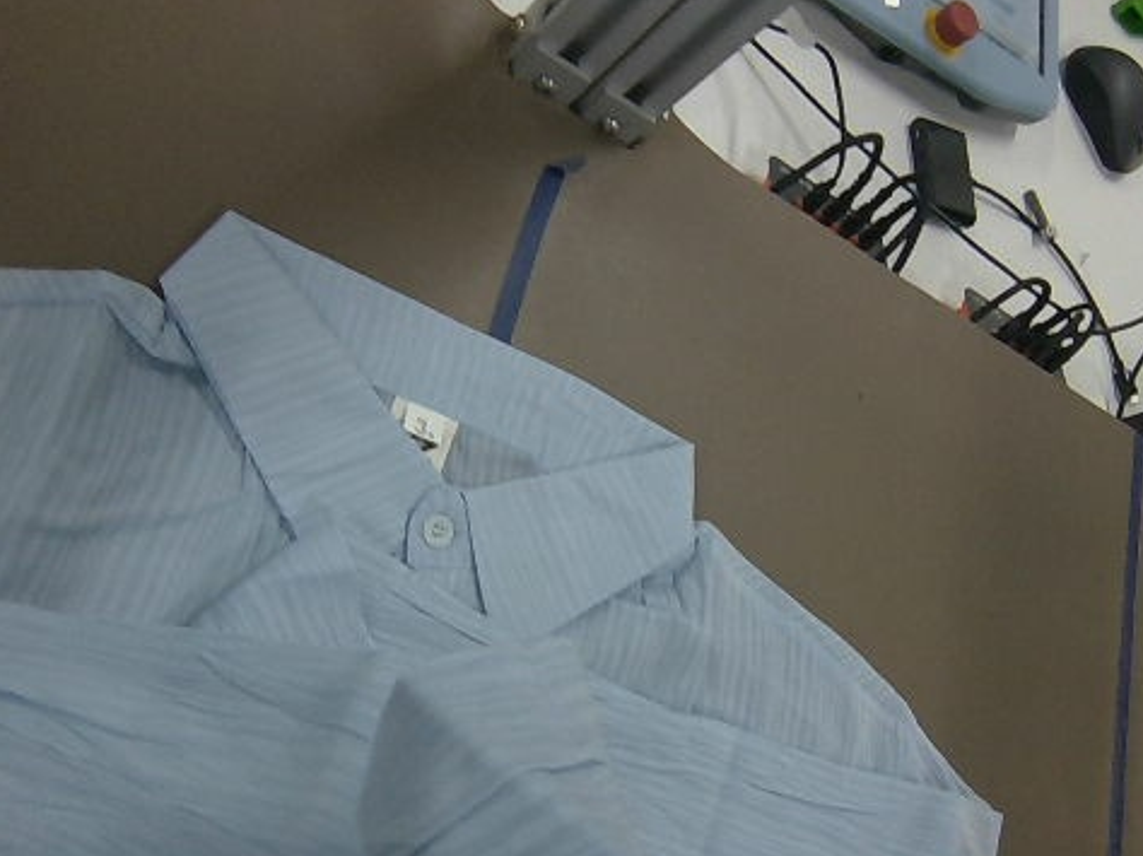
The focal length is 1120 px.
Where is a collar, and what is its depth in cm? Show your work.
Location: (302, 338)
Endpoints: (183, 334), (664, 565)
Span in pixels = √((664 − 183)² + (565 − 334)²) = 534 px
True span ≈ 19.5 cm
Depth = focal length × true span ÷ span in pixels = 1120 × 19.5 ÷ 534 = 40.9 cm
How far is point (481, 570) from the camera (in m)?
0.406
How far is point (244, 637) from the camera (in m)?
0.349
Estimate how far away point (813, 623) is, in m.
0.491
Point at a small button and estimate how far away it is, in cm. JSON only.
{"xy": [435, 529], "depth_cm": 39.9}
